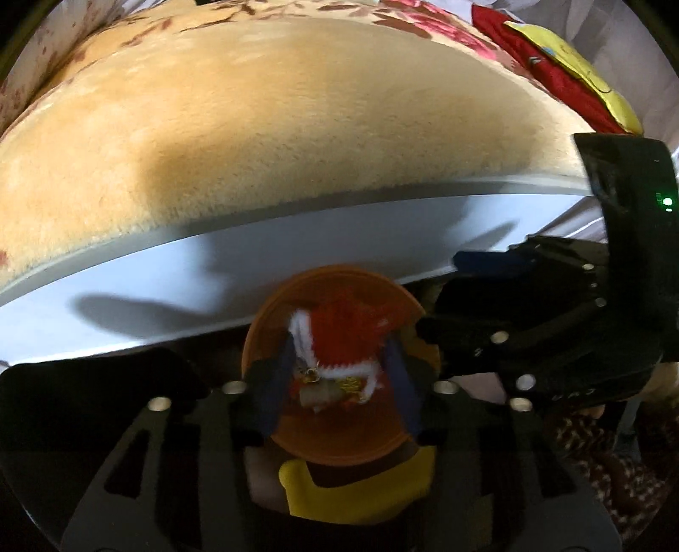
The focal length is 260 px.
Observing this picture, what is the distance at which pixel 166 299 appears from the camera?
0.248 metres

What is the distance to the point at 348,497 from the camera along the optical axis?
0.844 feet

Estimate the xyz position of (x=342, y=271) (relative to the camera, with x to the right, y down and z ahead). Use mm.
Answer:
(1, -4, 304)

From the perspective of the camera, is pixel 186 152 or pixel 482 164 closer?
pixel 186 152

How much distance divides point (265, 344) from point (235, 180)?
0.235 m

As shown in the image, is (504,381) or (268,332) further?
(268,332)

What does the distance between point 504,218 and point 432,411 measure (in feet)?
1.029

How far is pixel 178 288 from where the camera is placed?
9.09 inches

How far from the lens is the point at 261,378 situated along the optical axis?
87 mm

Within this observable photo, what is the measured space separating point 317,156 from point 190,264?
157 mm

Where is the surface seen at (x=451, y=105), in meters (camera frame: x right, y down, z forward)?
(0.059, -0.092, 0.109)

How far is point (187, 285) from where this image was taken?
0.770 feet

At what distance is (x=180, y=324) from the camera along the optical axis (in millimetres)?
347

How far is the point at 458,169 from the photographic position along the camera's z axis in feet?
0.459

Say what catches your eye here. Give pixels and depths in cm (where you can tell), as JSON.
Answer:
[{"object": "orange bin", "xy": [335, 442]}, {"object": "red knit scrap", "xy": [340, 336]}, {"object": "bed", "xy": [297, 161], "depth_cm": 10.4}]

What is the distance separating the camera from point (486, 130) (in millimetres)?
122

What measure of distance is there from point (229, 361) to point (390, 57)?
18.57 inches

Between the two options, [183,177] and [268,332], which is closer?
[183,177]
